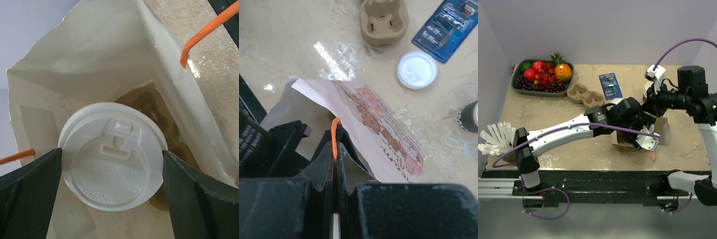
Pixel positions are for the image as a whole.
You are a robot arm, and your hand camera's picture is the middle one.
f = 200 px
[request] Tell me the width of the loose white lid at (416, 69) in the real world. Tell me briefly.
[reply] Somewhere near 9.6 cm.
